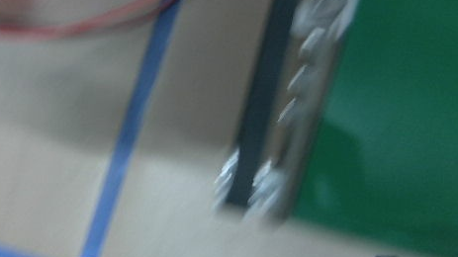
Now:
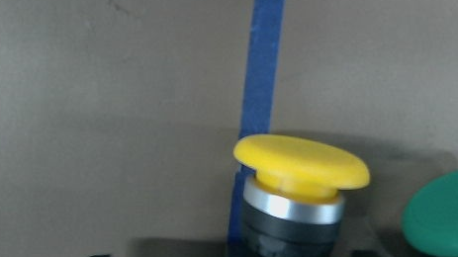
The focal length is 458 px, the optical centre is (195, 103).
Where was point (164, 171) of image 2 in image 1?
out of view
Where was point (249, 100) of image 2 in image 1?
out of view
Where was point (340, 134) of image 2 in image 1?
out of view
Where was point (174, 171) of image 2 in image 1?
out of view
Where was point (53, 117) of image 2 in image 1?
out of view
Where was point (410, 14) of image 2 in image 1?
out of view
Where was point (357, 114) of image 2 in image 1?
out of view
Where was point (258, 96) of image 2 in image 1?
out of view
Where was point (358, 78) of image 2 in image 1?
out of view
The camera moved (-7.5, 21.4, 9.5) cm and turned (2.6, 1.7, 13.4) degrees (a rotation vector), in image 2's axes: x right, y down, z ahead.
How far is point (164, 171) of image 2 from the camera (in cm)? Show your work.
Same point in image 1: out of view, so can't triangulate
Depth ≈ 15.7 cm
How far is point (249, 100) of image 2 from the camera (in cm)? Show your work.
Same point in image 1: out of view, so can't triangulate
Depth ≈ 15.6 cm
